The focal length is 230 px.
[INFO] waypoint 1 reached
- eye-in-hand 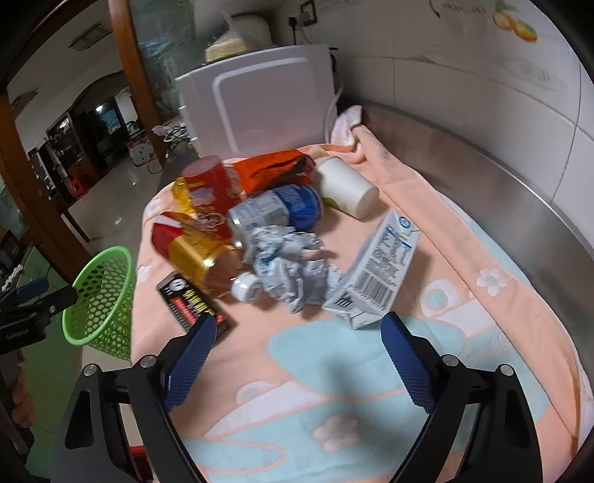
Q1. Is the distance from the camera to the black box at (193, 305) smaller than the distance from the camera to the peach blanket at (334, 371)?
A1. Nope.

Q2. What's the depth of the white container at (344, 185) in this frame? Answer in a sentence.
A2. I'd say 11.5 inches.

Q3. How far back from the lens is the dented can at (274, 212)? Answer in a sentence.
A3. It's roughly 10.0 inches from the lens.

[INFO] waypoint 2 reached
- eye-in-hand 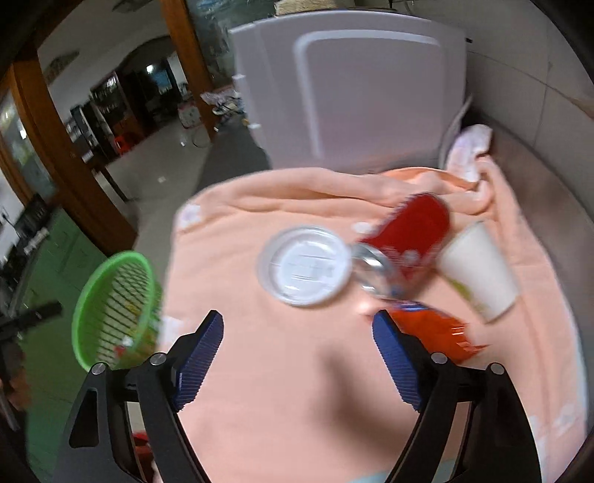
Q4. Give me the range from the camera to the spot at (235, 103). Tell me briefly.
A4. Close to 26.1 inches.

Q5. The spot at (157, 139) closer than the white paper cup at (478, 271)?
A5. Nope.

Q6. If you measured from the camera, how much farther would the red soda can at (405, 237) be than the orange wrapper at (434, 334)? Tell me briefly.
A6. 1.9 inches behind.

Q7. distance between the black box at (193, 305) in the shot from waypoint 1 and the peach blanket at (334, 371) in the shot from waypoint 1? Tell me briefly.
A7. Straight line: 6.5 inches.

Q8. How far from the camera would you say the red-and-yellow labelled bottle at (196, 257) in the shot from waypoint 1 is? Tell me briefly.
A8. Approximately 8.9 inches.

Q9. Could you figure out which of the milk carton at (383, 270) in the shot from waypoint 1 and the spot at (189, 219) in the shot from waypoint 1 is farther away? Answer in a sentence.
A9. The spot at (189, 219) in the shot from waypoint 1 is the more distant one.

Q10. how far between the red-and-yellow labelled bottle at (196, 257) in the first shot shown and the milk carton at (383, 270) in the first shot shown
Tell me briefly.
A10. Looks like 7.2 inches.

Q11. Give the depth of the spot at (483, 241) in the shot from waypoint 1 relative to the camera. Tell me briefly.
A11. Estimated at 9.1 inches.

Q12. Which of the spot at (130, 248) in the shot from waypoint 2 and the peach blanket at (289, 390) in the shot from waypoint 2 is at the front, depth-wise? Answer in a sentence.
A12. Pretty sure it's the peach blanket at (289, 390) in the shot from waypoint 2.

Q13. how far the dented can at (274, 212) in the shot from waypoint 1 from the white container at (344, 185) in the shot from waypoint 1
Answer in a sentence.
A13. That's roughly 4.2 inches.

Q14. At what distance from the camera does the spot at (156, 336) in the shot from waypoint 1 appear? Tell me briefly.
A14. 9.1 inches.

